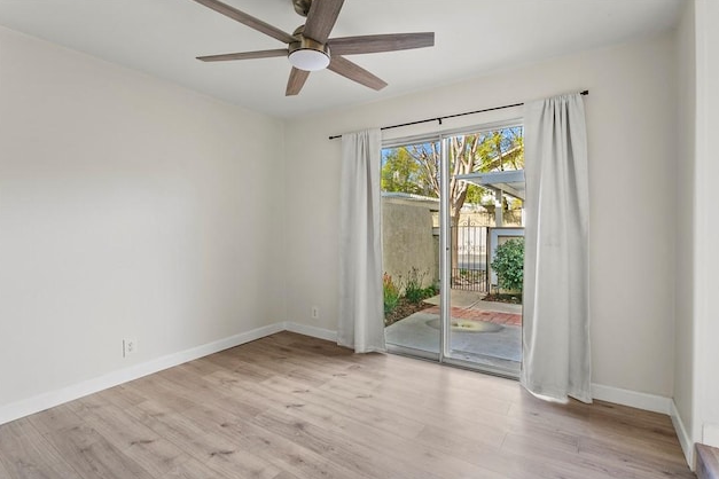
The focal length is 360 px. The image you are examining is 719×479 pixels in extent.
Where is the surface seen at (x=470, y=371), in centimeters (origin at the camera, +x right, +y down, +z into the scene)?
(98, 116, 311)

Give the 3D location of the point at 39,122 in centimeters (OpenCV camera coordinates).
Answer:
(-222, -81, 247)

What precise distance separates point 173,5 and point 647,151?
3.15 metres

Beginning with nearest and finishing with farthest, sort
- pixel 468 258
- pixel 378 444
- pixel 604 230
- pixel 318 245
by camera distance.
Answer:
pixel 378 444
pixel 604 230
pixel 468 258
pixel 318 245

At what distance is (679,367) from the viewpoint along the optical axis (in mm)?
2207

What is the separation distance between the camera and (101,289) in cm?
279

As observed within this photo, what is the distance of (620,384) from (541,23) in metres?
2.52

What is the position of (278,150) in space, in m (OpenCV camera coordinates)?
(-0.99, -1.08, 4.32)

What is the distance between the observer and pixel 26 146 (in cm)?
241

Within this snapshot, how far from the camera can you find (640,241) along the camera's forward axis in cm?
244

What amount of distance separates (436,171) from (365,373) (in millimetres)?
1974

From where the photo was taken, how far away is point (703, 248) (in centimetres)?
181

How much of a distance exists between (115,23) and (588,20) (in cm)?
299

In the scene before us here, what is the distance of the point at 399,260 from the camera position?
3.75m

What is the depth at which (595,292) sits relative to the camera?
8.52ft

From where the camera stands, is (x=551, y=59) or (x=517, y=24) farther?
(x=551, y=59)

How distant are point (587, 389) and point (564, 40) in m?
2.47

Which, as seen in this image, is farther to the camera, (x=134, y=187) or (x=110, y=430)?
(x=134, y=187)

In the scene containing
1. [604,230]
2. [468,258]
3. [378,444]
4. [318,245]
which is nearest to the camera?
[378,444]

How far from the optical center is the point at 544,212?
266 centimetres

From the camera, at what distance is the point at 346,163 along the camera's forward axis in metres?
3.76

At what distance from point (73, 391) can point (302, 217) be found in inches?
101

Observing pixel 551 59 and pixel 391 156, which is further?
pixel 391 156
